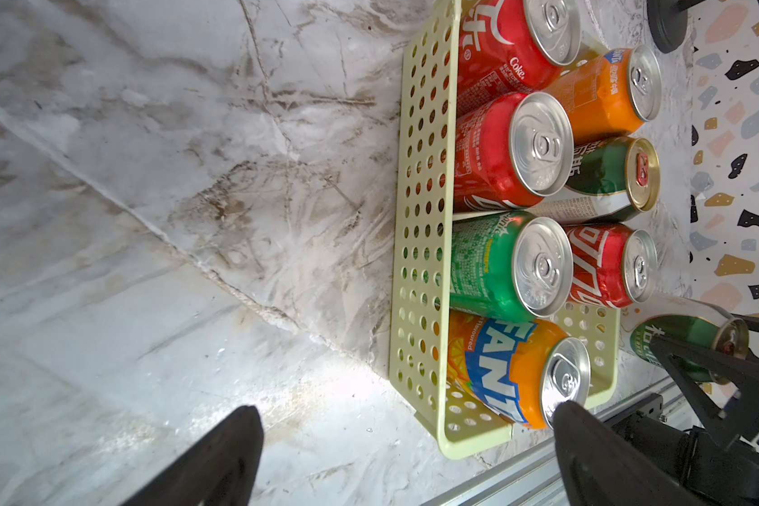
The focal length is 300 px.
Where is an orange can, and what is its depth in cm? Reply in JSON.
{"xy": [608, 95], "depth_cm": 22.4}
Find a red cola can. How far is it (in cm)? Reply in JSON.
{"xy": [515, 138], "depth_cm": 16.7}
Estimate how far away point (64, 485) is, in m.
0.16
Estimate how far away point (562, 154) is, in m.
0.18
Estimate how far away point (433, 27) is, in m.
0.22
